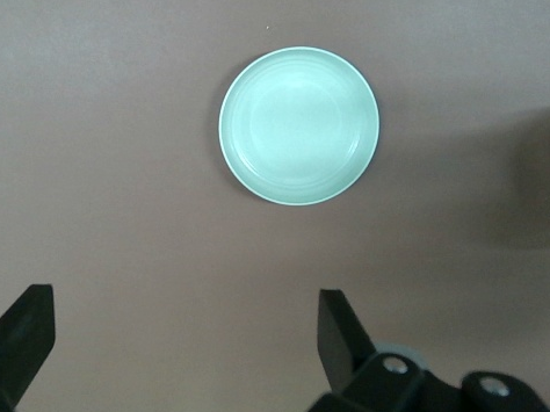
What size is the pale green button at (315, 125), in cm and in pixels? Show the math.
Actual span ≈ 18.5 cm
Edges: (219, 125), (378, 125)
Apparent span = 378 − 219 = 159 px
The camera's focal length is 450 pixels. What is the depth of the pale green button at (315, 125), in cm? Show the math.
Depth = focal length × actual span ÷ apparent span = 450 × 18.5 ÷ 159 = 52.4 cm
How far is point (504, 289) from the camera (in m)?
0.554
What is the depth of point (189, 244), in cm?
56.7
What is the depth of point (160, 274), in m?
0.573
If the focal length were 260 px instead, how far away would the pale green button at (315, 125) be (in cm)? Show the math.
Depth = focal length × actual span ÷ apparent span = 260 × 18.5 ÷ 159 = 30.3 cm
